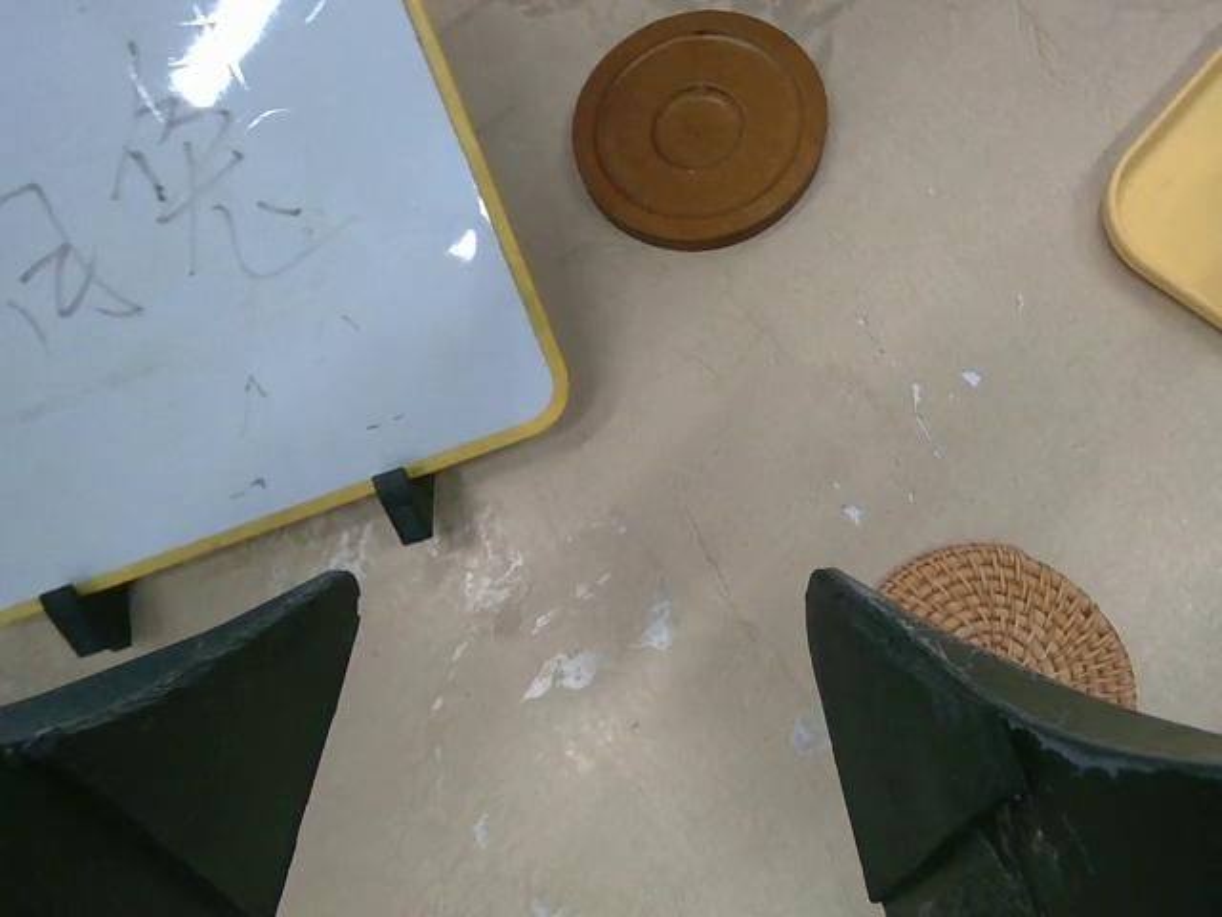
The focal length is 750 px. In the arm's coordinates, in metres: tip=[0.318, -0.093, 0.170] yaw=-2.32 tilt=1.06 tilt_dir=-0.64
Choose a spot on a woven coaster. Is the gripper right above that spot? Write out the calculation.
Woven coaster: at (999, 600)
Going straight down, the gripper lands at: (670, 611)
Gap right in the image ≈ 0.123 m
Gap up in the image ≈ 0.003 m
Image right, in the arm's axes = (cos(yaw), sin(yaw)) = (cos(-2.32), sin(-2.32)) = (-0.681, -0.732)
Image up, in the arm's axes = (-sin(yaw), cos(yaw)) = (0.732, -0.681)
Move = gap right · image right + gap up · image up = 0.123 · (-0.681, -0.732) + 0.003 · (0.732, -0.681) = (-0.082, -0.092) m
Target = tip + move = (0.318, -0.093) + (-0.082, -0.092) = (0.236, -0.185) m
Distance to move = √((-0.082)² + (-0.092)²) = 0.123 m
Lined up (within 0.02 m)? 0.123 ≥ 0.02, so no
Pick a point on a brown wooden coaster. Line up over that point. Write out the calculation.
Brown wooden coaster: at (701, 113)
Going straight down, the gripper lands at: (670, 611)
Gap right in the image ≈ 0.018 m
Gap up in the image ≈ 0.212 m
Image right, in the arm's axes = (cos(yaw), sin(yaw)) = (cos(-2.32), sin(-2.32)) = (-0.681, -0.732)
Image up, in the arm's axes = (-sin(yaw), cos(yaw)) = (0.732, -0.681)
Move = gap right · image right + gap up · image up = 0.018 · (-0.681, -0.732) + 0.212 · (0.732, -0.681) = (0.143, -0.158) m
Target = tip + move = (0.318, -0.093) + (0.143, -0.158) = (0.461, -0.251) m
Distance to move = √(0.143² + (-0.158)²) = 0.213 m
Lined up to begin with (within 0.02 m)? 0.213 ≥ 0.02, so no
